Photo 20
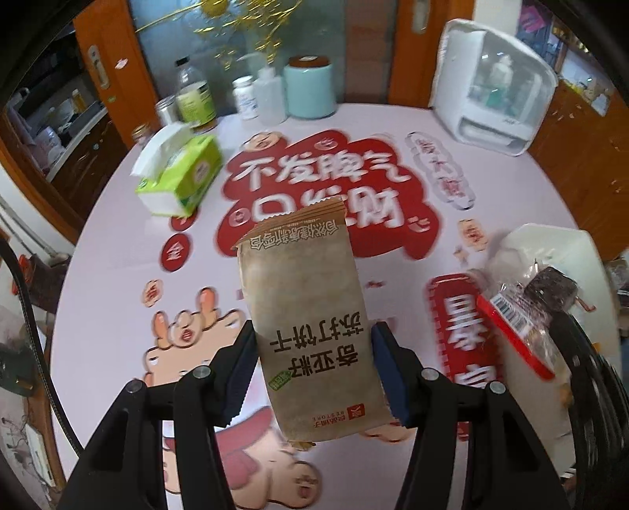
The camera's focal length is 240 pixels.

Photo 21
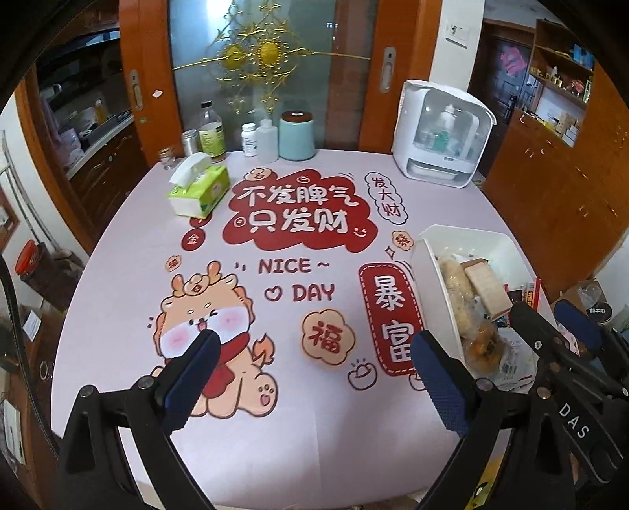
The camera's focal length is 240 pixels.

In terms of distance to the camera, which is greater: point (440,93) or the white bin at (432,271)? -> point (440,93)
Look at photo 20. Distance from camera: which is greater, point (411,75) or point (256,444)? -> point (411,75)
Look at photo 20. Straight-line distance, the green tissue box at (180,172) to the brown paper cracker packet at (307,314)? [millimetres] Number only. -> 304
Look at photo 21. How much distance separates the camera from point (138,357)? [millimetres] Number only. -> 298
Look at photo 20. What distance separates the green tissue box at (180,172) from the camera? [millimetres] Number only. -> 290
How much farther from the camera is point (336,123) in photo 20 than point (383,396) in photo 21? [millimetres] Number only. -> 145
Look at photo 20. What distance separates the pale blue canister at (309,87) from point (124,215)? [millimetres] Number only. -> 438
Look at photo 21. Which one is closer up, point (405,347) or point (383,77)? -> point (405,347)
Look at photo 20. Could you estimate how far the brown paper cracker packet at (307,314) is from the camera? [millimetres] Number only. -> 108
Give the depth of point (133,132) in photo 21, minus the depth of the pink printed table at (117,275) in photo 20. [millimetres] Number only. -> 944
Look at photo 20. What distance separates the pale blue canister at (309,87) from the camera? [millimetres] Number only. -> 383
